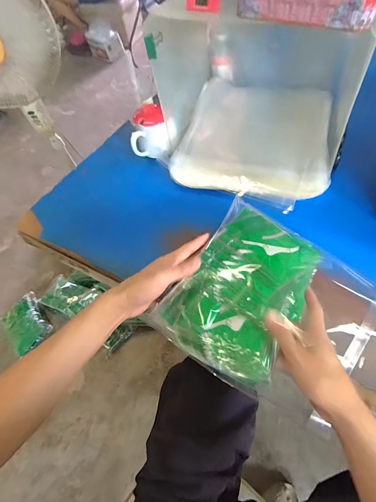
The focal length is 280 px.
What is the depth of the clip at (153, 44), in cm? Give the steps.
Edge pixels: (151, 33), (151, 60)
Real size ≈ 4.9 cm
Size in pixels = 60 − 33 = 27 px
Distance from the camera = focal length × real size ÷ size in pixels = 280 × 4.9 ÷ 27 = 50.8 cm
